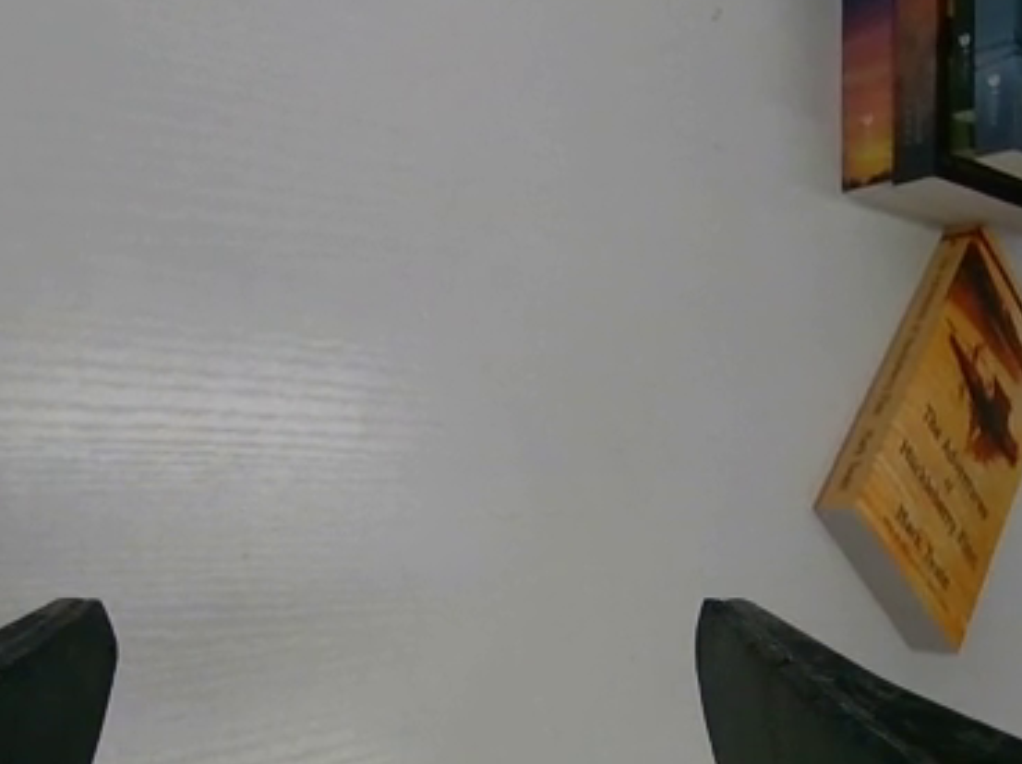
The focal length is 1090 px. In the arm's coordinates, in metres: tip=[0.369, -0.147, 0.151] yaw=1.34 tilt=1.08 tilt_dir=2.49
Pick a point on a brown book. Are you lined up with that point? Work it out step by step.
Brown book: at (929, 466)
Spot straight below the gripper: (68, 593)
Error right in the picture ≈ 0.367 m
Error up in the picture ≈ 0.046 m
Picture right, in the arm's axes = (cos(yaw), sin(yaw)) = (cos(1.34), sin(1.34)) = (0.229, 0.973)
Picture up, in the arm's axes = (-sin(yaw), cos(yaw)) = (-0.973, 0.229)
Move = error right * picture right + error up * picture up = 0.367 * (0.229, 0.973) + 0.046 * (-0.973, 0.229) = (0.039, 0.368) m
Goal = tip + move = (0.369, -0.147) + (0.039, 0.368) = (0.408, 0.221) m
Length of the move = sqrt(0.039^2 + 0.368^2) = 0.370 m
Lined up (within 0.02 m)? 0.370 >= 0.02, so no
